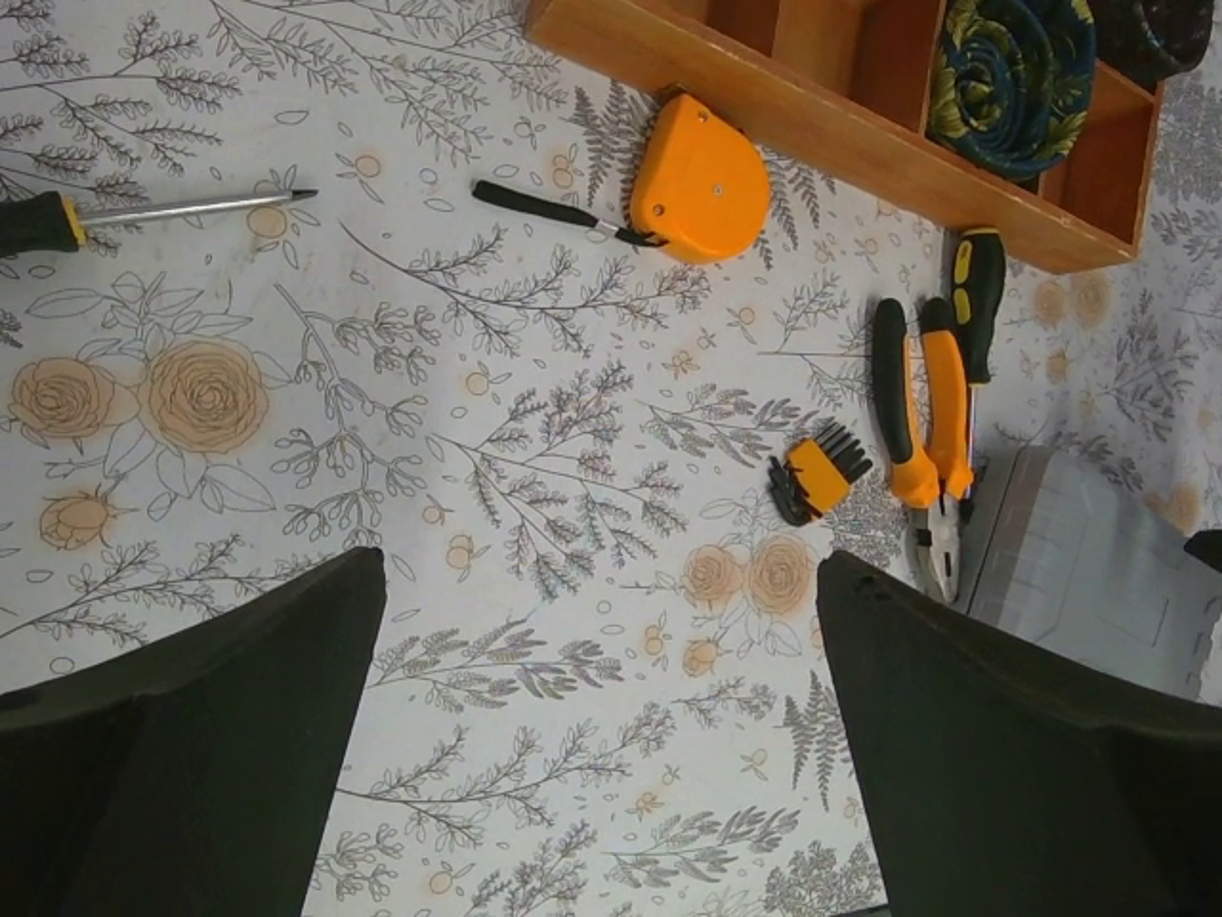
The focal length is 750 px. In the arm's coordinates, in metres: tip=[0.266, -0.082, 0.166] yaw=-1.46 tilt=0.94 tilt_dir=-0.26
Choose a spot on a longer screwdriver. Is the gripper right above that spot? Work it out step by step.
Longer screwdriver: at (44, 220)
Where the gripper would land: (424, 506)
Offset right in the image ≈ -0.116 m
Offset up in the image ≈ 0.090 m
Image right, in the arm's axes = (cos(yaw), sin(yaw)) = (cos(-1.46), sin(-1.46)) = (0.111, -0.994)
Image up, in the arm's axes = (-sin(yaw), cos(yaw)) = (0.994, 0.111)
Move = offset right × image right + offset up × image up = -0.116 × (0.111, -0.994) + 0.090 × (0.994, 0.111) = (0.077, 0.125) m
New position = tip + move = (0.266, -0.082) + (0.077, 0.125) = (0.343, 0.043) m
Length of the move = √(0.077² + 0.125²) = 0.147 m
Lined up (within 0.02 m)? 0.147 ≥ 0.02, so no
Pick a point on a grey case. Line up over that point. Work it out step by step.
Grey case: at (1075, 568)
Where the gripper would land: (424, 506)
Offset right in the image ≈ 0.332 m
Offset up in the image ≈ -0.041 m
Image right, in the arm's axes = (cos(yaw), sin(yaw)) = (cos(-1.46), sin(-1.46)) = (0.111, -0.994)
Image up, in the arm's axes = (-sin(yaw), cos(yaw)) = (0.994, 0.111)
Move = offset right × image right + offset up × image up = 0.332 × (0.111, -0.994) + (-0.041) × (0.994, 0.111) = (-0.004, -0.335) m
New position = tip + move = (0.266, -0.082) + (-0.004, -0.335) = (0.262, -0.417) m
Length of the move = √((-0.004)² + (-0.335)²) = 0.335 m
Lined up before moving (within 0.02 m)? 0.335 ≥ 0.02, so no
